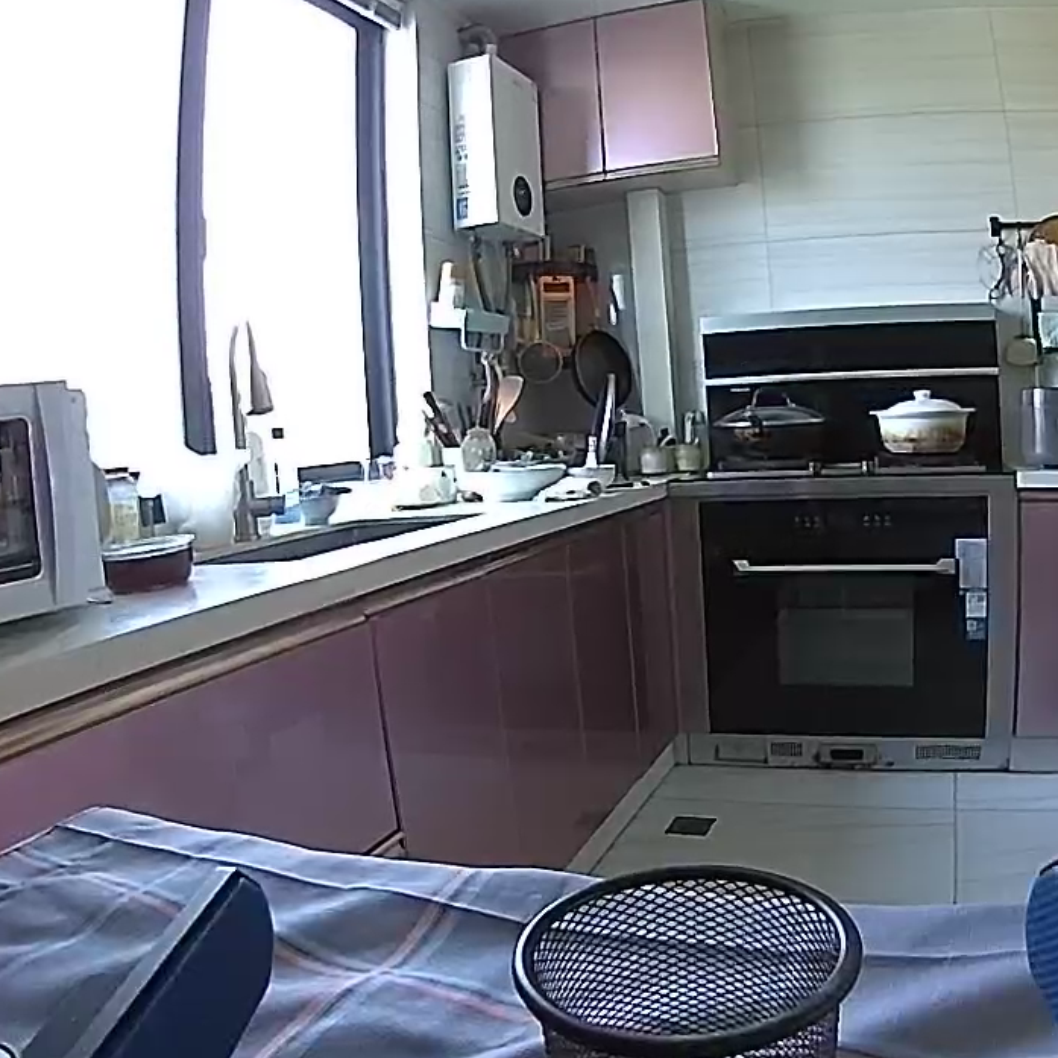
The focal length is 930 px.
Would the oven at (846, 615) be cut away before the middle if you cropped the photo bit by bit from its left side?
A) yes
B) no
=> B
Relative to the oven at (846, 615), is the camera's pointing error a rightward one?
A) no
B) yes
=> A
